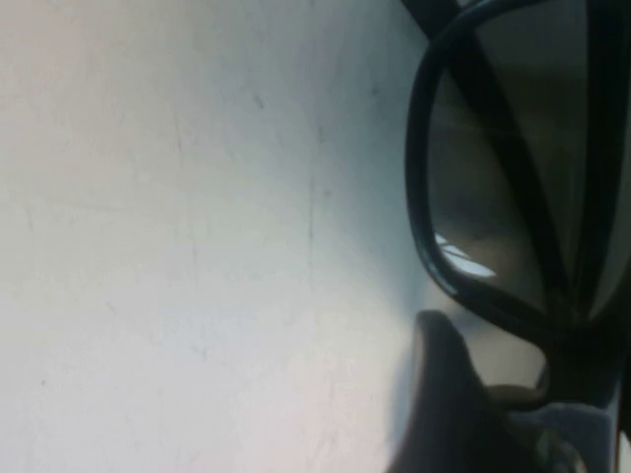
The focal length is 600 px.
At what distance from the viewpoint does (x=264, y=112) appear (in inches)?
5.11

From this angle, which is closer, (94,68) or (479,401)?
(479,401)

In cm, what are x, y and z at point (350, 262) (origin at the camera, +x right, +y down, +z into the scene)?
(0.9, 0.3, 14.1)

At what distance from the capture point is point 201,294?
144 millimetres

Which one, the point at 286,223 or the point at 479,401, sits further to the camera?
the point at 286,223

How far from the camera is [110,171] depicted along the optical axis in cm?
13.5

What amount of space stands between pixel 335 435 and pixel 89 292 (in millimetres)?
71

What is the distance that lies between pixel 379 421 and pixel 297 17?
9.9 cm

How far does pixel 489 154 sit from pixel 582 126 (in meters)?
0.02

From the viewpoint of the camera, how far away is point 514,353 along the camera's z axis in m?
0.15

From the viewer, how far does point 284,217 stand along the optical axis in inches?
5.39

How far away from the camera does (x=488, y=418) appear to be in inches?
2.85

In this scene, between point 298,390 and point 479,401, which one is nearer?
point 479,401

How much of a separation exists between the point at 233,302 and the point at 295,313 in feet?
0.05

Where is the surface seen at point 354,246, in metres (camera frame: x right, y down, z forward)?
(0.010, -0.001, 0.140)

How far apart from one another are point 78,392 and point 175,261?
1.76 inches

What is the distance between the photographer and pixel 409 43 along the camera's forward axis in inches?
4.96

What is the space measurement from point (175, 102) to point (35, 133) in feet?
0.10

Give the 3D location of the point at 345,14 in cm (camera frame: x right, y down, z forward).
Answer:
(0.7, -4.8, 12.3)

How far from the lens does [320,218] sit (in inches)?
5.44

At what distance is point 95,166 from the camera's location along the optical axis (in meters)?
0.14
